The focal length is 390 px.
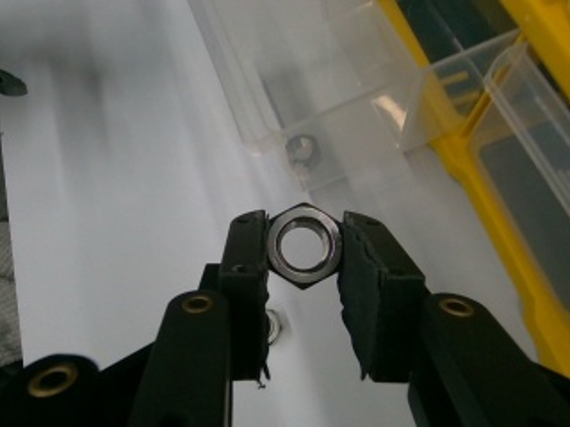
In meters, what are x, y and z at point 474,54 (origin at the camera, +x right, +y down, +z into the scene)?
(0.075, -0.063, 0.156)

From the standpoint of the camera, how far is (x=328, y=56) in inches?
11.52

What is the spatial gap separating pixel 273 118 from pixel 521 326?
0.202 m

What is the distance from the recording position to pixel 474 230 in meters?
0.242

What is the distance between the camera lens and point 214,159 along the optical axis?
277 mm

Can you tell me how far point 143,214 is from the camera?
0.270 metres

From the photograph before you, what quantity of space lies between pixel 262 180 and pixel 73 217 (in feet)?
0.466

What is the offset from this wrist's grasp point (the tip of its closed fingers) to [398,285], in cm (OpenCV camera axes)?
(1.8, 0.7, -3.9)

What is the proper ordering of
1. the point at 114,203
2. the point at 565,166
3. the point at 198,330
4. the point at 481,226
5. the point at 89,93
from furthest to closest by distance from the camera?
the point at 89,93
the point at 114,203
the point at 481,226
the point at 565,166
the point at 198,330

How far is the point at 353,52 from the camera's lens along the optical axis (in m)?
0.290

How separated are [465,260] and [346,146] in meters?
0.105

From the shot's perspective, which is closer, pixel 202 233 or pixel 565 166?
pixel 565 166

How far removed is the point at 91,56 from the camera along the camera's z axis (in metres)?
0.323

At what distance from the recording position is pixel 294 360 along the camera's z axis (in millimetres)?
229

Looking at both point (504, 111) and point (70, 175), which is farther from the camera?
point (70, 175)

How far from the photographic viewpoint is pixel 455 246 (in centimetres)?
24.0

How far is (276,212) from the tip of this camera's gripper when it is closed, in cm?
14.7

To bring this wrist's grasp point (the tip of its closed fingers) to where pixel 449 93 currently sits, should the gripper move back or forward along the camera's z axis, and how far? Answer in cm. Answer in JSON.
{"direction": "forward", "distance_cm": 6.9}

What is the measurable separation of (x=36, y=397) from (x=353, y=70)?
281mm

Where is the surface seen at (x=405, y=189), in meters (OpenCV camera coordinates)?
(0.077, -0.016, 0.254)

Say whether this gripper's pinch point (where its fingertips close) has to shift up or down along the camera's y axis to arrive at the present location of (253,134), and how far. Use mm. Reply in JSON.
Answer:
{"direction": "up", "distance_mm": 41}

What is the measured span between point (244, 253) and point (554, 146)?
0.420 ft

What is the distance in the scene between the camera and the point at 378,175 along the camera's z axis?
259mm

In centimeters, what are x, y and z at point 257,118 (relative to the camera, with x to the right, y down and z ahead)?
(-1.3, -4.3, 17.4)

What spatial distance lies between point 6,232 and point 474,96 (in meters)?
0.420

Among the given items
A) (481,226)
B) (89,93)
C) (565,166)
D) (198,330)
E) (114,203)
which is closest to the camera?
(198,330)
